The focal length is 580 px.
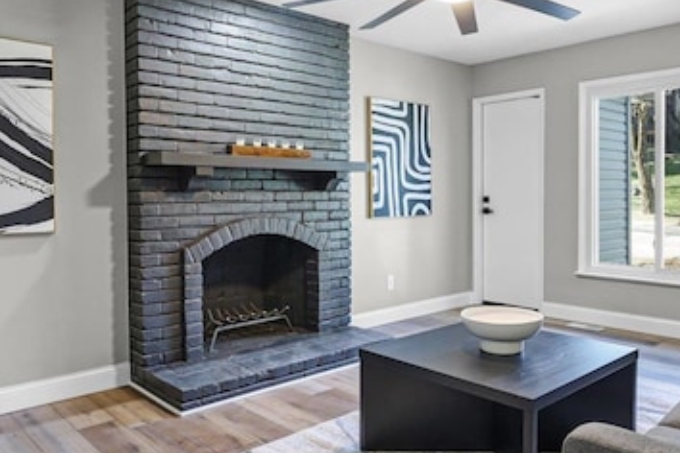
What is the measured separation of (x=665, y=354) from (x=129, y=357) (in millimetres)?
3523

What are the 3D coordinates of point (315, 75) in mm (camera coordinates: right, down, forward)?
(-165, -1108, 4266)

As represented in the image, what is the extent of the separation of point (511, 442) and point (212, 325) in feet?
7.89

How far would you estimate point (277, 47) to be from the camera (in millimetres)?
4040

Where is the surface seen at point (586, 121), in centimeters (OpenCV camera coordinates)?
(208, -88, 473)

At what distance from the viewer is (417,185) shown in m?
5.23

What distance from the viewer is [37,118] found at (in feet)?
10.6

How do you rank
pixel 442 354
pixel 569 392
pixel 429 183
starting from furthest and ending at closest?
pixel 429 183 > pixel 442 354 > pixel 569 392

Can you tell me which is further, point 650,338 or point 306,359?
point 650,338

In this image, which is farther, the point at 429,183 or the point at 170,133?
the point at 429,183

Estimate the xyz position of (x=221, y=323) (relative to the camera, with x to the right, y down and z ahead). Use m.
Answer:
(-0.80, 0.67, 4.12)

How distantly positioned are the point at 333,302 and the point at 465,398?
6.33 feet

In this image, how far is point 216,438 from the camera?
2792 millimetres

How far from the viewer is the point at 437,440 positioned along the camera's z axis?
99.2 inches

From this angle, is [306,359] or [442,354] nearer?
[442,354]

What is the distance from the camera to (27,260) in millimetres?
3270

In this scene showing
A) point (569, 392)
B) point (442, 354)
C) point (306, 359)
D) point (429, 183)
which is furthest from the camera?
point (429, 183)

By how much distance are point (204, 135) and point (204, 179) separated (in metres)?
0.28

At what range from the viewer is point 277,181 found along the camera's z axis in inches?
161

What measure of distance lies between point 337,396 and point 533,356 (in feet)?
4.39

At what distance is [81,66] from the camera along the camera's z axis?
3.39 metres

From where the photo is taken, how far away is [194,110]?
12.0ft

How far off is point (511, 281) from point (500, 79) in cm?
192
